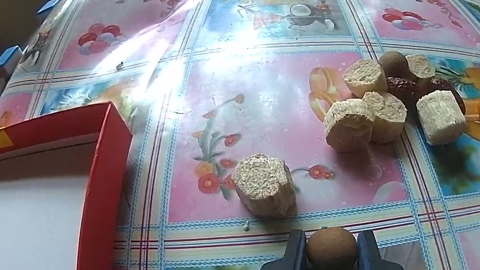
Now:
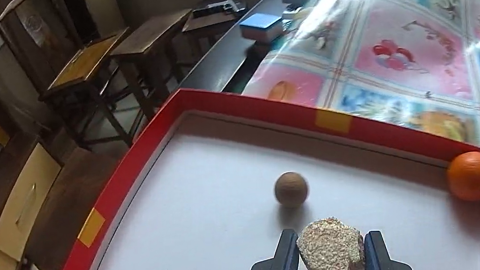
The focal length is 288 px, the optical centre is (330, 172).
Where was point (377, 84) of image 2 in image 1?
[73, 78]
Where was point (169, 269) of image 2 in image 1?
out of view
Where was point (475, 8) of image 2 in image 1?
out of view
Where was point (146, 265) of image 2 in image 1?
out of view
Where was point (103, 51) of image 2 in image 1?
out of view
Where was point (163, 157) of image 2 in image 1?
out of view
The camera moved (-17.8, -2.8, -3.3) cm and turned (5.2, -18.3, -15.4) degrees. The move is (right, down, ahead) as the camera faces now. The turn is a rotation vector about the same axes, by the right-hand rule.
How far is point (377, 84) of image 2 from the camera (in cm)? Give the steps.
Match in image 1: (73, 78)
Lens distortion: too large to triangulate
Depth ≈ 26.4 cm
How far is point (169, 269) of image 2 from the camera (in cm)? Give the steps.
Match in image 1: out of view, so can't triangulate
Depth ≈ 15.2 cm
